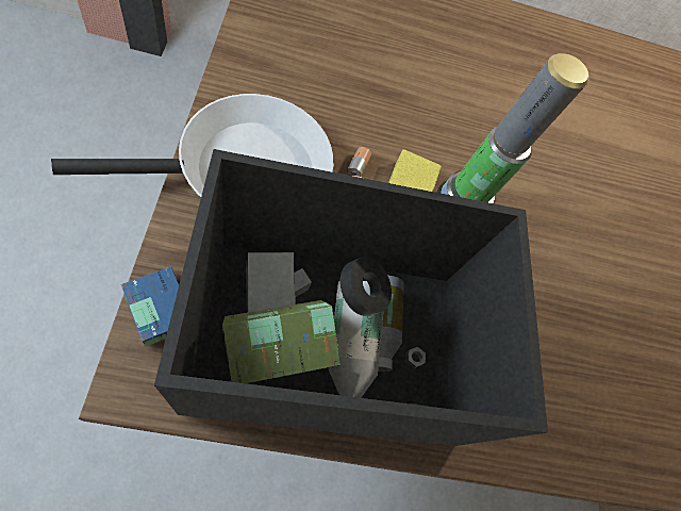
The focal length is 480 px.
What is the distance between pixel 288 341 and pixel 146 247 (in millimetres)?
311

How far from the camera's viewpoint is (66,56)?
1857mm

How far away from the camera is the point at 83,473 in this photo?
1.304 m

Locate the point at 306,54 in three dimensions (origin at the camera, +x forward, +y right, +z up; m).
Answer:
(0.924, -0.065, 0.388)

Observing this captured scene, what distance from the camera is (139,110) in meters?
1.825

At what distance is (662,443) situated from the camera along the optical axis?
2.424 feet

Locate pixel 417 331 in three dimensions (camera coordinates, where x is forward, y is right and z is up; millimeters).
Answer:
(728, 118, -116)

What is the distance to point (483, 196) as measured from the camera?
2.424 feet

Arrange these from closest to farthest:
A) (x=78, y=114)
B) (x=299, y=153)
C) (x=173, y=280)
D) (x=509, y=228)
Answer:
1. (x=509, y=228)
2. (x=173, y=280)
3. (x=299, y=153)
4. (x=78, y=114)

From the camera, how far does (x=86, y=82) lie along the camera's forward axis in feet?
5.995

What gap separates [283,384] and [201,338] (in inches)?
5.02

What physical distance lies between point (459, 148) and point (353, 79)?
24.3 cm

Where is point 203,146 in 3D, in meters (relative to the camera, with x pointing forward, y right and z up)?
(0.783, -0.224, 0.179)

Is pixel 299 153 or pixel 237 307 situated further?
pixel 299 153

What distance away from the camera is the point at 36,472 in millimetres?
1283

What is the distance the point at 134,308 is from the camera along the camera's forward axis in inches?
24.82

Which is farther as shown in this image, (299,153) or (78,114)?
(78,114)

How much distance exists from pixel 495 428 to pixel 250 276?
33.4 centimetres

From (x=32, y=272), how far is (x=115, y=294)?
0.852ft

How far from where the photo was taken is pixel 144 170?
69.6 cm

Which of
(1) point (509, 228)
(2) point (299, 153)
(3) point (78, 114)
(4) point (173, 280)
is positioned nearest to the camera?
(1) point (509, 228)

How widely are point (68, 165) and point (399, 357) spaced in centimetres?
53.4

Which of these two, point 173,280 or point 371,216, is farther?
point 173,280
